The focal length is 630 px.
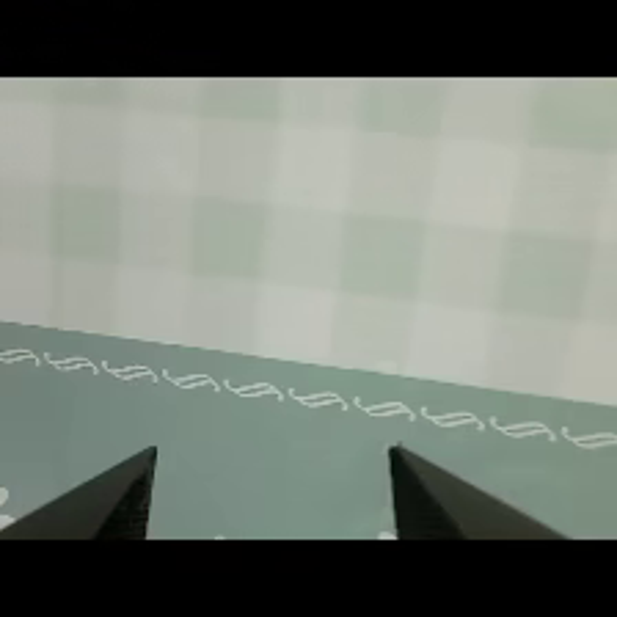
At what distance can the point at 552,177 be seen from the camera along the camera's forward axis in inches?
12.29

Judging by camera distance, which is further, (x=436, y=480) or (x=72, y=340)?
(x=72, y=340)

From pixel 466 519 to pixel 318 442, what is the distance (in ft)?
0.70

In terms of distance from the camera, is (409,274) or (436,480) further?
(409,274)

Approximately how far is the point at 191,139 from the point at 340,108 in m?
0.08

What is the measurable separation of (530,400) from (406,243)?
106 millimetres

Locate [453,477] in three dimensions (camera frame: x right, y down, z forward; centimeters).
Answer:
(5.0, 3.6, 16.9)

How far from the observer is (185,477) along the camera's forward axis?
37.0 cm

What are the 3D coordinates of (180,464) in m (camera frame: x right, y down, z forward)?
(-0.051, 0.071, 0.369)

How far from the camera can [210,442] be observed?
1.193ft

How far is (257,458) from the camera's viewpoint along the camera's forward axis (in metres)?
0.36

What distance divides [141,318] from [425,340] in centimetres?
15.7

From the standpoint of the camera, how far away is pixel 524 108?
1.012 feet

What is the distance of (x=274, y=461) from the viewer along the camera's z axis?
362mm

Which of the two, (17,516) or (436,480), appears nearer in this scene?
(436,480)

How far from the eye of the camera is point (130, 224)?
0.35m

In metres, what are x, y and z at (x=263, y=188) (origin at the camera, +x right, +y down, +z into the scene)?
(-0.003, -0.081, 0.333)

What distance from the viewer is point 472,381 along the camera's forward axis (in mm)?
337

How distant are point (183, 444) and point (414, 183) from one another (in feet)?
0.63

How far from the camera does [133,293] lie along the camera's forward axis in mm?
353

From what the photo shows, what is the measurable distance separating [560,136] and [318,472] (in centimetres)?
21.4
